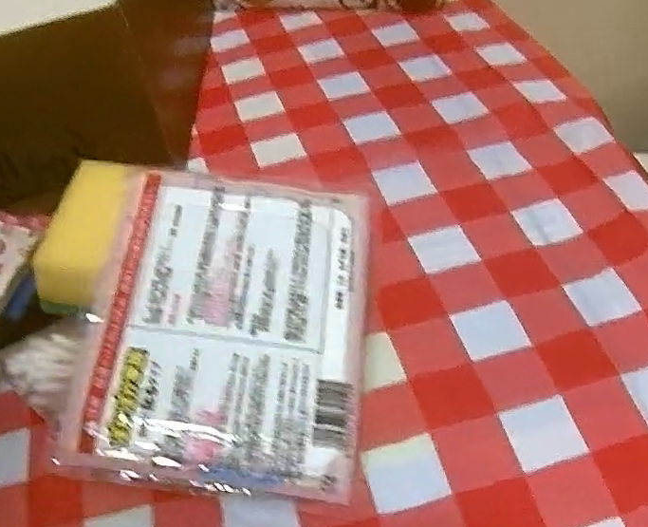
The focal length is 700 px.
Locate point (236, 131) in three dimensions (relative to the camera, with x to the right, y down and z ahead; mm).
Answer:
(-52, -83, 436)

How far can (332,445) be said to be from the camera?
247mm

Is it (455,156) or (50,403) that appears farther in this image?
(455,156)

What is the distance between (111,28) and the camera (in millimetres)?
321

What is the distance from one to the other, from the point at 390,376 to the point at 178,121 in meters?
0.208

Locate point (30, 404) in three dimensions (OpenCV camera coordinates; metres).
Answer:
(-0.124, 0.057, 0.278)

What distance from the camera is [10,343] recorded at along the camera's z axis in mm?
299

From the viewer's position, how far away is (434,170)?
38.5 centimetres

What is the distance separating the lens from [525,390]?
0.275 metres

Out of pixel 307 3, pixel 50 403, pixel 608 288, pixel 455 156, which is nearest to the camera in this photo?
pixel 50 403

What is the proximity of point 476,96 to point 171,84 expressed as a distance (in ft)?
0.604

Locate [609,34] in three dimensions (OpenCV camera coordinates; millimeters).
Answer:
(407, -338, 915)

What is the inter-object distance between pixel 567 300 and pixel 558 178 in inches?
3.54

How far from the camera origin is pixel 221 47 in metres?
0.525

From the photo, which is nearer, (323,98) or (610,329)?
(610,329)

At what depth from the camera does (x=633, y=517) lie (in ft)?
0.748

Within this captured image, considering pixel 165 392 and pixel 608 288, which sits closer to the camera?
pixel 165 392

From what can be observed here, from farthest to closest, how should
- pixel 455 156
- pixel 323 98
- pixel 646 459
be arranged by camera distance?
pixel 323 98, pixel 455 156, pixel 646 459

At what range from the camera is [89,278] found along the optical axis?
0.929 feet

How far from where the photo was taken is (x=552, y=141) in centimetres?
39.2

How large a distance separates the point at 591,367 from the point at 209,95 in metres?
0.310

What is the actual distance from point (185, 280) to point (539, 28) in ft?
2.549
